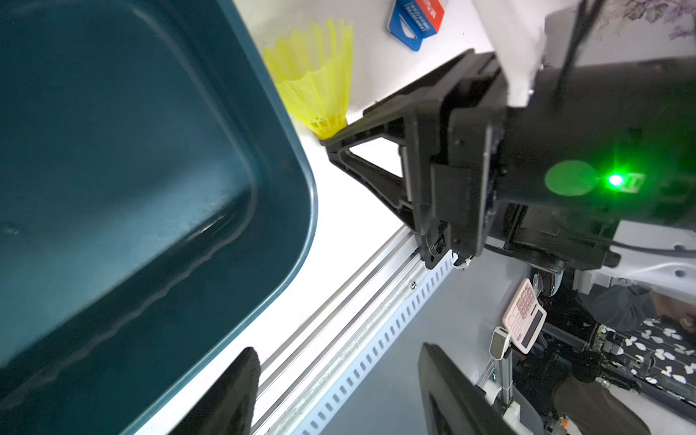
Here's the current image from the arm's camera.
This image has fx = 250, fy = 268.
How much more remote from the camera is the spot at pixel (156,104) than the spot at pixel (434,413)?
About 46 millimetres.
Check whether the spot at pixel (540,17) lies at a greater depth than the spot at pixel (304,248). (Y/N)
N.
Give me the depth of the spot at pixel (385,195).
About 163 millimetres.
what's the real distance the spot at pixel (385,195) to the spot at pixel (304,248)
About 61 millimetres.
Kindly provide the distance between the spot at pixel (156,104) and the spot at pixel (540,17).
About 179 millimetres.
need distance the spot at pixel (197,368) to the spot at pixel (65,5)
About 162 millimetres.
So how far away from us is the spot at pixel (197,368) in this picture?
About 118 millimetres.
